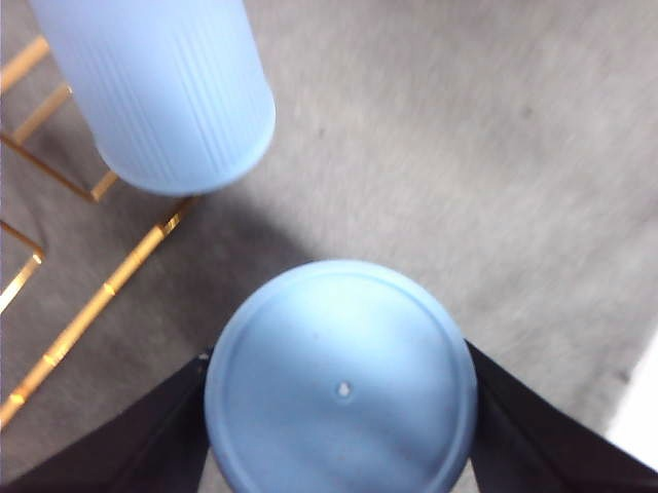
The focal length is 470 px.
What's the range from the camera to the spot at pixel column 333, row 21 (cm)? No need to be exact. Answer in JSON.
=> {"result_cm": 30}
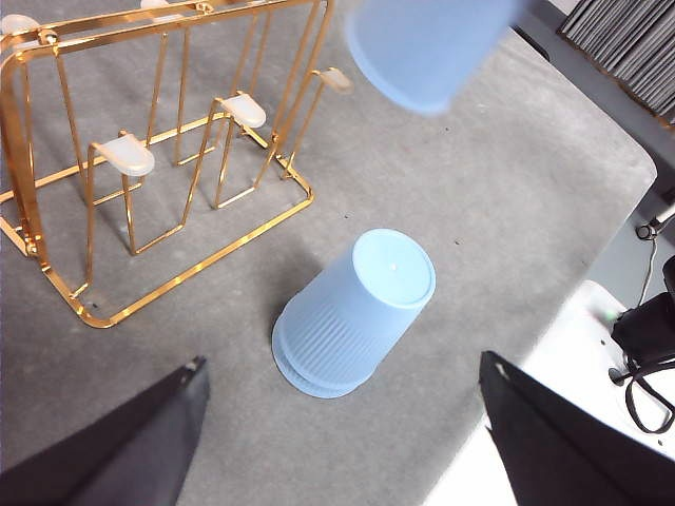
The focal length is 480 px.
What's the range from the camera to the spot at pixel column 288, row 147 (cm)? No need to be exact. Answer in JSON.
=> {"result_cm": 50}
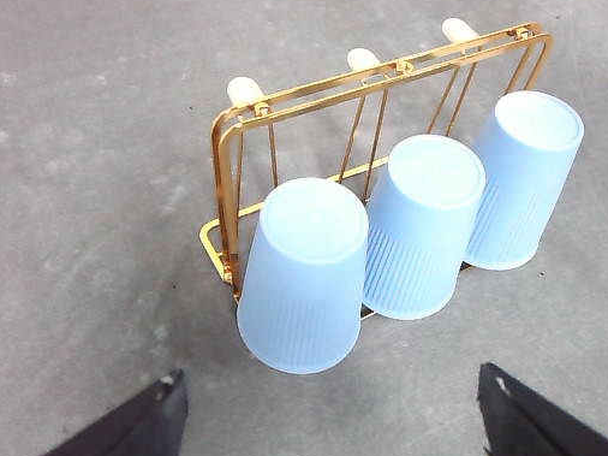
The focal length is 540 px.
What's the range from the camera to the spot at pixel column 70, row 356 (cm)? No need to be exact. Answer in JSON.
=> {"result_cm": 39}
